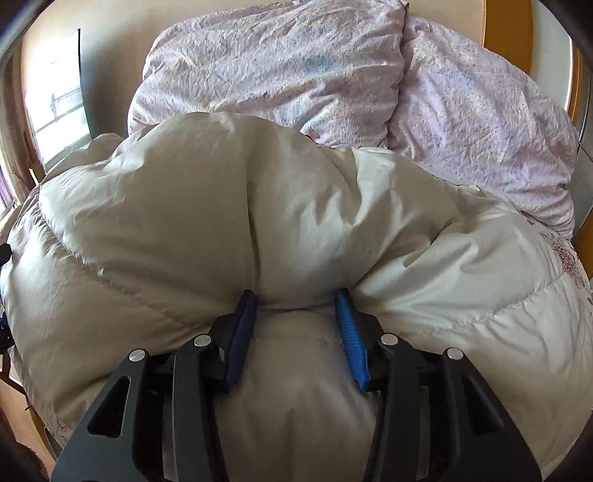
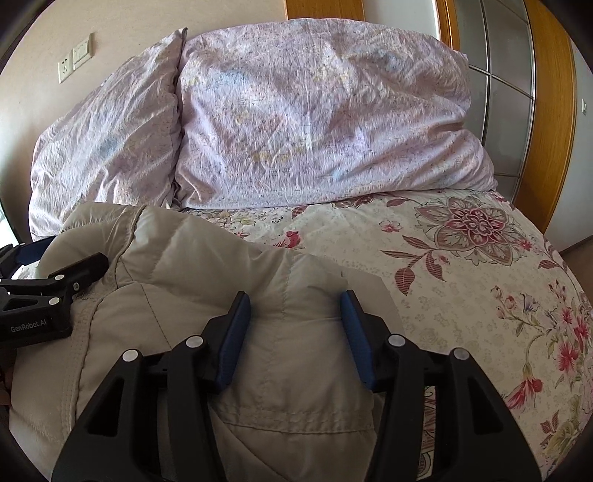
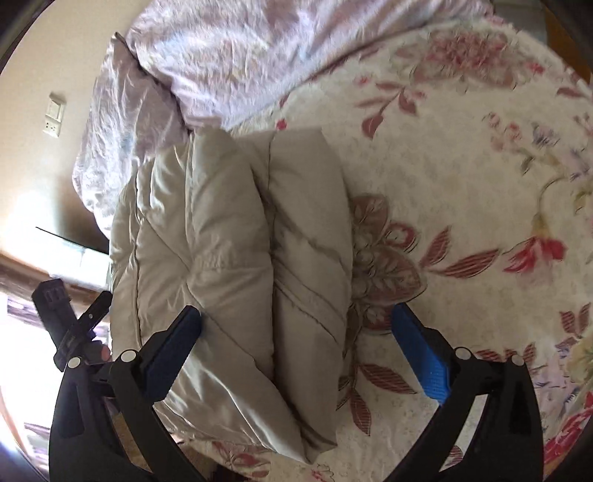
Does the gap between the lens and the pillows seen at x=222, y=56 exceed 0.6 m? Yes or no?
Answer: No
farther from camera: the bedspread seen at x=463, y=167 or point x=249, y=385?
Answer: The bedspread seen at x=463, y=167
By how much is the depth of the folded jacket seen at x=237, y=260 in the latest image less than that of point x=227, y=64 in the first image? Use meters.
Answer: 0.230 m
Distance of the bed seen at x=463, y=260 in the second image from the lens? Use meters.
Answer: 0.205 m
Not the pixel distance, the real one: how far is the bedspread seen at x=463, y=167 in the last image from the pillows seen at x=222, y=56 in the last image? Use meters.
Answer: 0.351 m
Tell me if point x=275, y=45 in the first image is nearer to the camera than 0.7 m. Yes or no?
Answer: Yes
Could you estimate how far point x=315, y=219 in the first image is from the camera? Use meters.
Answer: 0.110 m
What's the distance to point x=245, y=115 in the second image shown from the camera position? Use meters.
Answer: 0.290 m
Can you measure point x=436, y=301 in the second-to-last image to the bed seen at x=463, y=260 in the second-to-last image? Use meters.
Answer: 0.078 m
